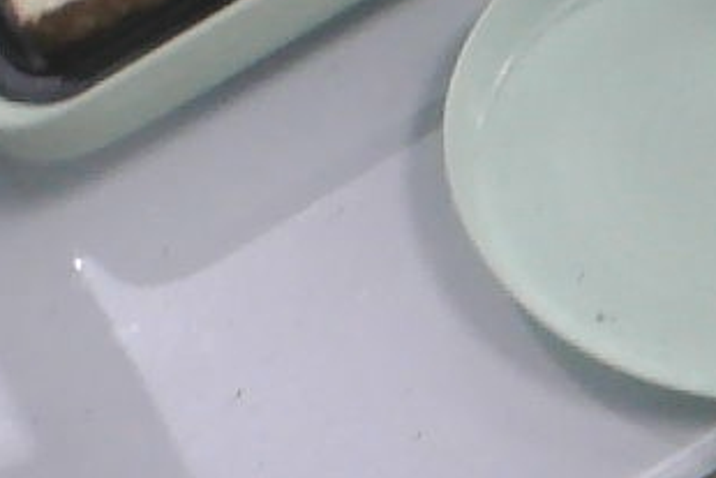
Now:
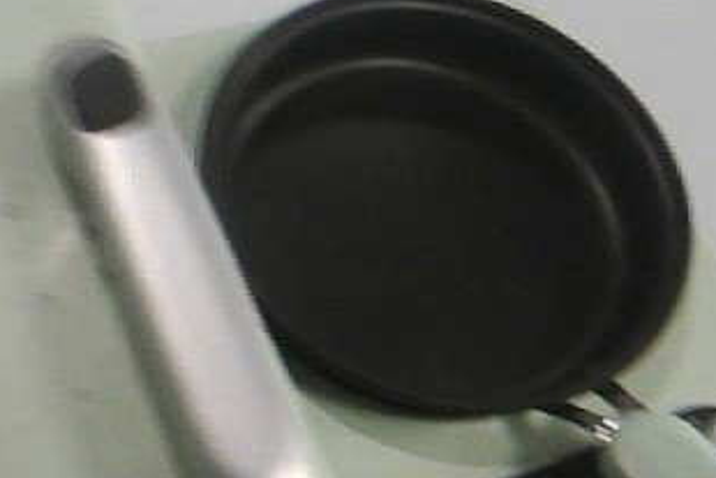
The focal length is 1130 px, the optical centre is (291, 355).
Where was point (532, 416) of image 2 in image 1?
out of view
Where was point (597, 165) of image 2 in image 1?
out of view
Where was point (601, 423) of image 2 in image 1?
out of view
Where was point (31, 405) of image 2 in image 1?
out of view
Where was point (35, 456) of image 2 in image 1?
out of view
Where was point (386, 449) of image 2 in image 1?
out of view
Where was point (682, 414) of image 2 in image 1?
out of view
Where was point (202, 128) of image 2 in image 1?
out of view
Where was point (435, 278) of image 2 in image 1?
out of view
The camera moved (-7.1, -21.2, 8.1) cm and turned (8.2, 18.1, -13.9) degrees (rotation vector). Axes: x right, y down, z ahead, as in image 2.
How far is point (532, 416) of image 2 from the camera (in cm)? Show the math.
Match in image 1: out of view, so can't triangulate
Depth by eye ≈ 35.6 cm
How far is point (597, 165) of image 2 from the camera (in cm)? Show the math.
Match in image 1: out of view, so can't triangulate
Depth by eye ≈ 41.2 cm
